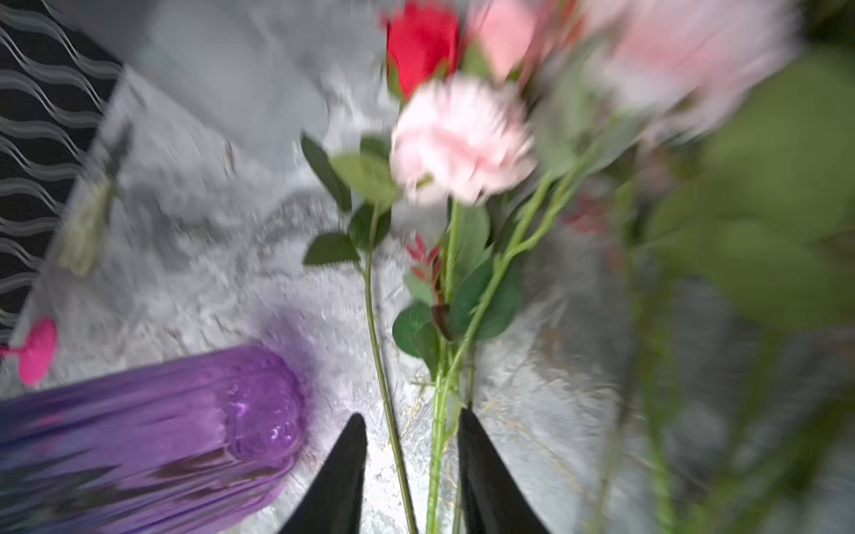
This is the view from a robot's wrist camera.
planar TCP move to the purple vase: Left: 4.8 in / down: 2.4 in.
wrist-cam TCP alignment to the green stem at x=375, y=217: Left: 1.0 in / up: 0.6 in.
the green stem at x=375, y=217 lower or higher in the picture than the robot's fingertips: Higher.
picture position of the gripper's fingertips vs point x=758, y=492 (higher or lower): Higher.
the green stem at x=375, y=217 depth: 8.6 in.
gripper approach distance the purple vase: 1.4 in.
